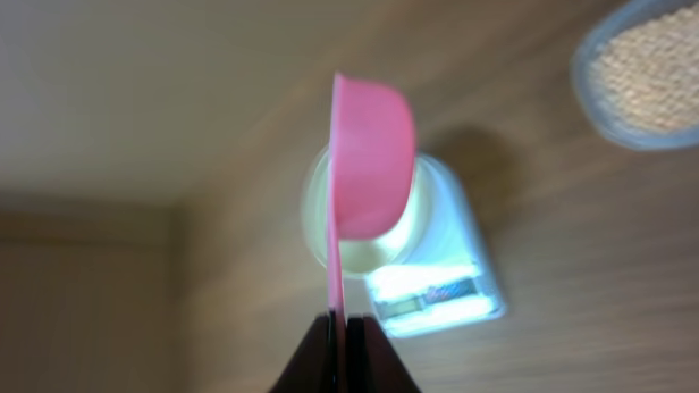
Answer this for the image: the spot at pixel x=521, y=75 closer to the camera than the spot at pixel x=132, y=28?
Yes.

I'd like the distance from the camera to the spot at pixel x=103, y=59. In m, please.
0.566 metres.

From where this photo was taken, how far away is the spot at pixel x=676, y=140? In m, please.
0.255 metres.

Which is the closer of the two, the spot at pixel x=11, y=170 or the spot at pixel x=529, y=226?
The spot at pixel x=529, y=226.

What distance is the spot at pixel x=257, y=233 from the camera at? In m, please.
0.744 metres.

